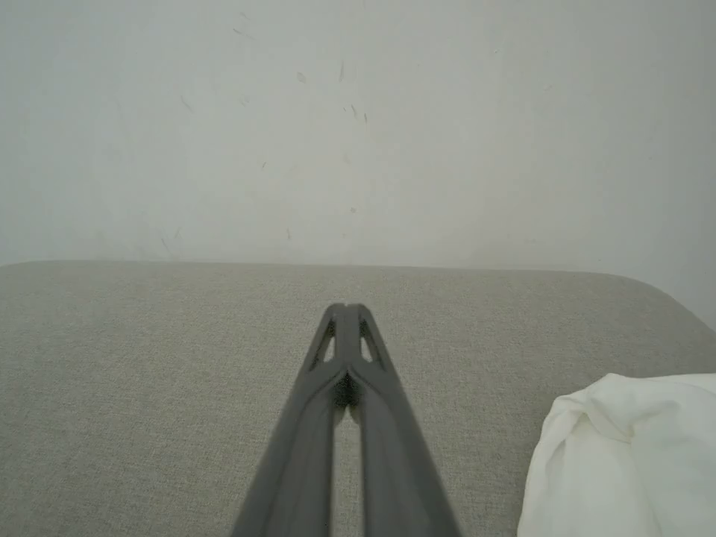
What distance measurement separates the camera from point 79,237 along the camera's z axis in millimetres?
747

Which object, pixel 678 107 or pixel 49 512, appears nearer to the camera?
pixel 49 512

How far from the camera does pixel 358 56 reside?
0.533 meters

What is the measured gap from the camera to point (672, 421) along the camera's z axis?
19.9 centimetres

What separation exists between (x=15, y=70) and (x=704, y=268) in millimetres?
1236

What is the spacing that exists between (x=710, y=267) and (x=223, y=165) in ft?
2.829

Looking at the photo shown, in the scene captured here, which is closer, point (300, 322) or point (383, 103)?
point (300, 322)

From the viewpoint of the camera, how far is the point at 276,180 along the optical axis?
2.101ft

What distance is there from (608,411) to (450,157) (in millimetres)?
446

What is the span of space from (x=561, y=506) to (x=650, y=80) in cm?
57.3

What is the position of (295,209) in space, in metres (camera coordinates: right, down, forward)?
(-0.114, -0.107, 0.662)

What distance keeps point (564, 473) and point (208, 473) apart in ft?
0.766

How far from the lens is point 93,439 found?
0.874ft

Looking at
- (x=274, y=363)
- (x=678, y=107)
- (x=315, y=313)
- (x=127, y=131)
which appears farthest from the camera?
(x=127, y=131)

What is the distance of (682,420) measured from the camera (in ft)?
0.643

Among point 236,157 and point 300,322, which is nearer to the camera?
point 300,322

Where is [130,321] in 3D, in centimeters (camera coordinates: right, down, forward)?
(-24.8, 5.8, 39.2)

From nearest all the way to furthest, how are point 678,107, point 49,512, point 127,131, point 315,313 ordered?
point 49,512
point 315,313
point 678,107
point 127,131

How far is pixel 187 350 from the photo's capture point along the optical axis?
346 mm

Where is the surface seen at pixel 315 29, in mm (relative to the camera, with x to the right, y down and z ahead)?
(-62, -344, 522)

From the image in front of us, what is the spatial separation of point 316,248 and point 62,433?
47.9cm

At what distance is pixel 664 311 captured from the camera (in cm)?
42.8

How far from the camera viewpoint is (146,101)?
59.6cm
